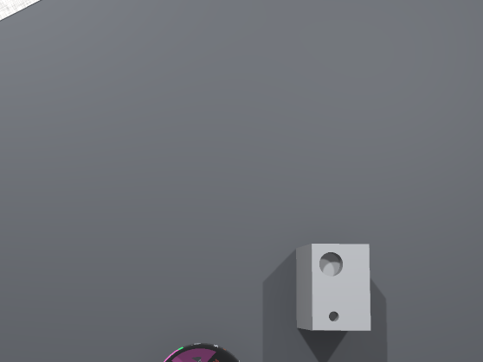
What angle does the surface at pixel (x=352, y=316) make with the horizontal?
approximately 0 degrees
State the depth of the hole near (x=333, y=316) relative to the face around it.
approximately 0.5 in
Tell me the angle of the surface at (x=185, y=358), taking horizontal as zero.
approximately 55 degrees
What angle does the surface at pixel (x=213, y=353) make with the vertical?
approximately 29 degrees
